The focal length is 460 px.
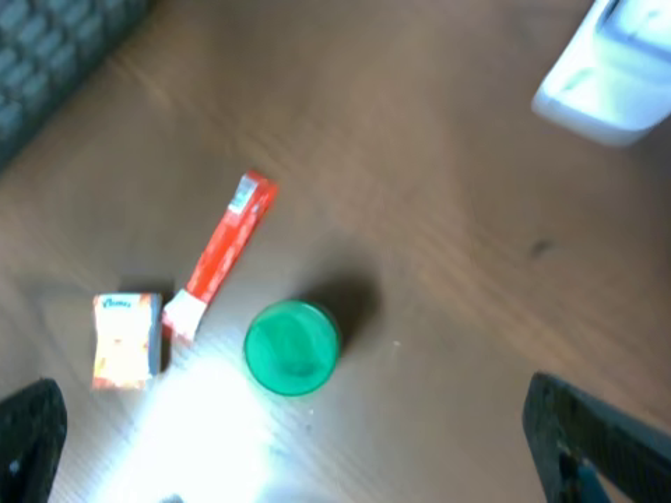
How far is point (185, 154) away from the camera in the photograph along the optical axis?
416mm

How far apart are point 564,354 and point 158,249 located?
357mm

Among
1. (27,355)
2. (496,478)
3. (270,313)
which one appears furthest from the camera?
(27,355)

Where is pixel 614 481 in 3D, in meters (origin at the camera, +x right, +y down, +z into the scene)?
(0.043, 0.035, 0.074)

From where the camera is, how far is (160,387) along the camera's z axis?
1.291ft

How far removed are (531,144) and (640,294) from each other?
0.147m

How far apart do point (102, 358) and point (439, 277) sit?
295 mm

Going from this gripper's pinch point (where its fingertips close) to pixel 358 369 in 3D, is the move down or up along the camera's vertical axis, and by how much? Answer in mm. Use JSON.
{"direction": "down", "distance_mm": 65}

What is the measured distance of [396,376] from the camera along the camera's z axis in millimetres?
387

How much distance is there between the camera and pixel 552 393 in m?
0.090

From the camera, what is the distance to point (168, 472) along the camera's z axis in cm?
38.5

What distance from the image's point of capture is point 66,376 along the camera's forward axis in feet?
1.306

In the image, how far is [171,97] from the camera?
424 millimetres

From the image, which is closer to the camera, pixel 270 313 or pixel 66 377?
pixel 270 313

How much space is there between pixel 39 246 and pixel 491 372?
0.428m

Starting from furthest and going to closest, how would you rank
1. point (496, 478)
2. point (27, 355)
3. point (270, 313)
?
point (27, 355), point (496, 478), point (270, 313)

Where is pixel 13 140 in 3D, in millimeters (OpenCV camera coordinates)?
(-310, -107, 403)

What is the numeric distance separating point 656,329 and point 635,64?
0.201 m

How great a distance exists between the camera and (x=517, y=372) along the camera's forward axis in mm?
383

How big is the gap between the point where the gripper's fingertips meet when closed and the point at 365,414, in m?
0.309

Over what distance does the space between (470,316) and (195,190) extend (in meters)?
0.267

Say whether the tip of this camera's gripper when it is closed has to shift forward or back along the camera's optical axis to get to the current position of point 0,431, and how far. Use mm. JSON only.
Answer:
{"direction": "back", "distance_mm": 25}

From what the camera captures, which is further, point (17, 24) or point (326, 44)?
point (326, 44)

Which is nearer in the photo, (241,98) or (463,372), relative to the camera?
(463,372)

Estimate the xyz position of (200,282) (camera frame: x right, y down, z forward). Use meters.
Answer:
(-0.119, 0.028, 0.390)

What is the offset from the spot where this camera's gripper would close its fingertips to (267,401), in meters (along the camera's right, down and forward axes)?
(-0.049, 0.095, 0.294)

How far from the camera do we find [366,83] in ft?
1.365
